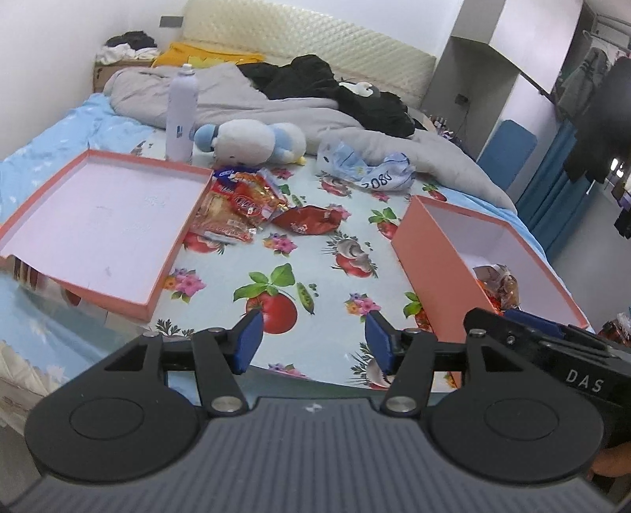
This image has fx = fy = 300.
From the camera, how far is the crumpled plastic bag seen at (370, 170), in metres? Approx. 0.760 m
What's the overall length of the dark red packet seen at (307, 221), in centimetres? Approx. 12.1 cm
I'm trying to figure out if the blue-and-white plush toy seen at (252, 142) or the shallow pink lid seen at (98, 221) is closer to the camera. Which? The shallow pink lid
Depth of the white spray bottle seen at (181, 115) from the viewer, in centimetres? Approx. 47.1 cm
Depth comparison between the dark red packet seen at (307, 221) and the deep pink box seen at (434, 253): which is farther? The dark red packet
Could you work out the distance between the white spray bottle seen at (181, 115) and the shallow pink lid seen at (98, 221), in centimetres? Approx. 24.5 cm
